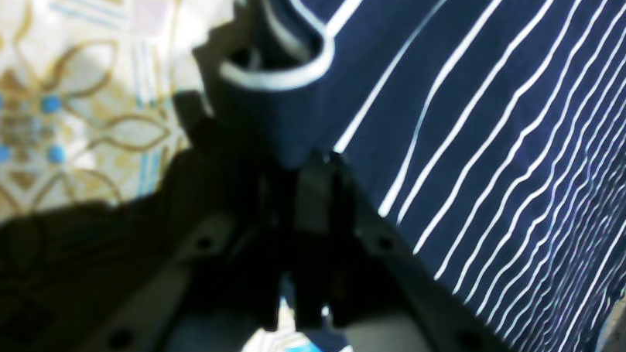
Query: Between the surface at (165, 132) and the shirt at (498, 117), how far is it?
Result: About 15 cm.
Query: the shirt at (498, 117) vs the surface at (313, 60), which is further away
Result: The shirt at (498, 117).
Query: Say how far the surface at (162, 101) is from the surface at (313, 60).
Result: About 3 cm.
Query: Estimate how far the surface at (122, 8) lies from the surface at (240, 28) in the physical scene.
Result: About 2 cm.
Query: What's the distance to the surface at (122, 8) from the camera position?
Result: About 8 cm.
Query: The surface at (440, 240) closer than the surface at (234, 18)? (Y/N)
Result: N.
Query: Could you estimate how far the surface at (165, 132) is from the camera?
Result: About 9 cm.
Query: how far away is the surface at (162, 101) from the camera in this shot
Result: About 9 cm.
